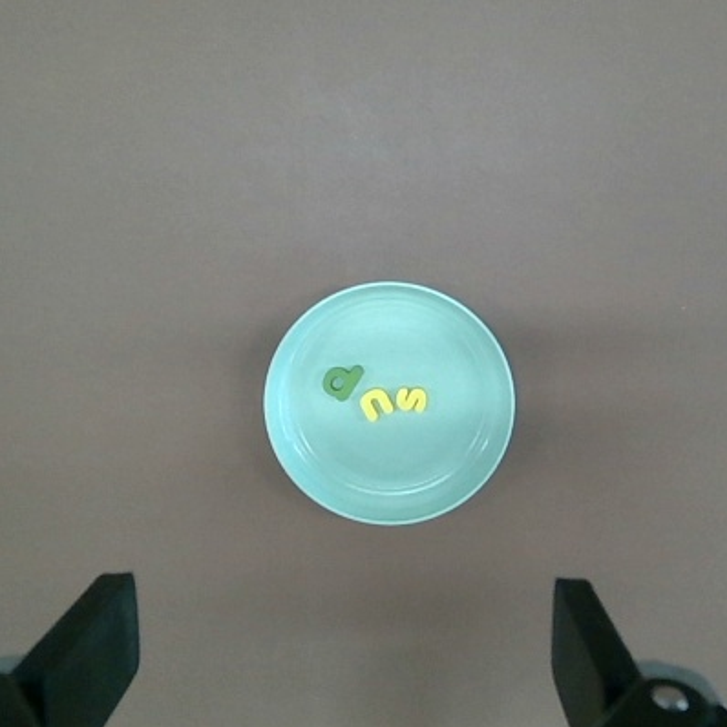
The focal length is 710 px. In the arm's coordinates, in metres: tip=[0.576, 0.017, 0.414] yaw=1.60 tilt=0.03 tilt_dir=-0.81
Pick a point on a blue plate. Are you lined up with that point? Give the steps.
Blue plate: at (388, 382)
Spot straight below the gripper: (391, 344)
Gap right in the image: about -0.003 m
Gap up in the image: about -0.032 m
Image right, in the arm's axes = (cos(yaw), sin(yaw)) = (cos(1.60), sin(1.60)) = (-0.029, 1.000)
Image up, in the arm's axes = (-sin(yaw), cos(yaw)) = (-1.000, -0.029)
Move = gap right * image right + gap up * image up = -0.003 * (-0.029, 1.000) + (-0.032) * (-1.000, -0.029) = (0.032, -0.002) m
New position = tip + move = (0.576, 0.017) + (0.032, -0.002) = (0.608, 0.015) m
Distance to move = sqrt(0.032^2 + (-0.002)^2) = 0.032 m
Lined up (within 0.02 m)? 0.032 >= 0.02, so no
